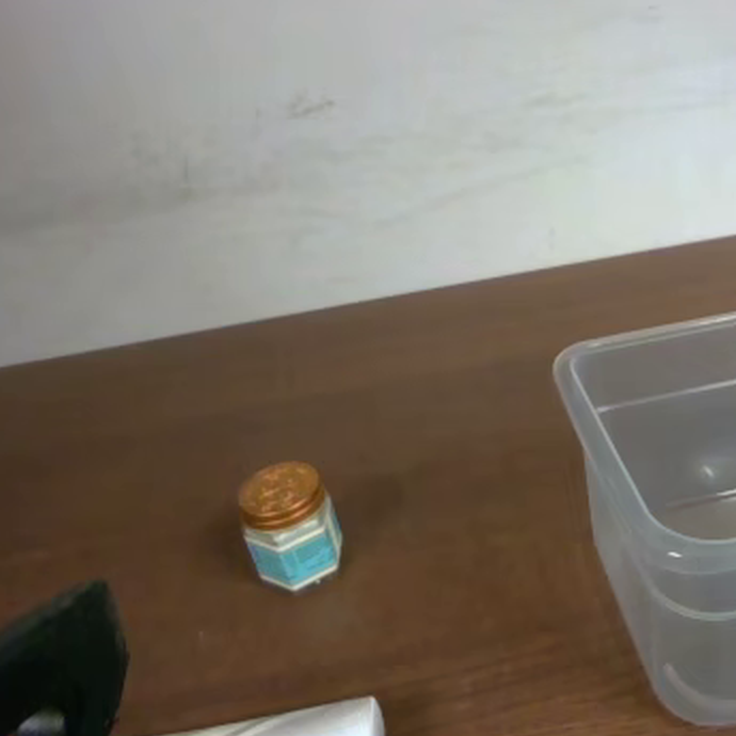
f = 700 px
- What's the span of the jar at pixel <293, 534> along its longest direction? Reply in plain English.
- 5.9cm, roughly.
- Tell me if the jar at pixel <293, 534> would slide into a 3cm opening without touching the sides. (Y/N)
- N
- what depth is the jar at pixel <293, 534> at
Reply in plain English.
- 31.5cm from the camera.
